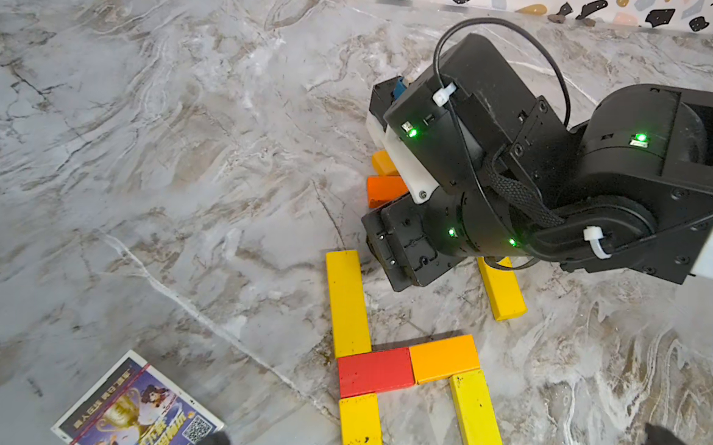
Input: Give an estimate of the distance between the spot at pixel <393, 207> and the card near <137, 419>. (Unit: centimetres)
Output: About 22 centimetres
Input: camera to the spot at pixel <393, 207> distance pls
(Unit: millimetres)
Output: About 310 millimetres
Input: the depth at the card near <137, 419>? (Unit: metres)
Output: About 0.32 metres
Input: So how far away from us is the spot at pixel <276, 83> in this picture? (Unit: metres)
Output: About 0.50 metres
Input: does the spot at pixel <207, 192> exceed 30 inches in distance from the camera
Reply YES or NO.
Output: NO
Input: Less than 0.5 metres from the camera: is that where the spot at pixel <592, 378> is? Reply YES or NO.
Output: YES
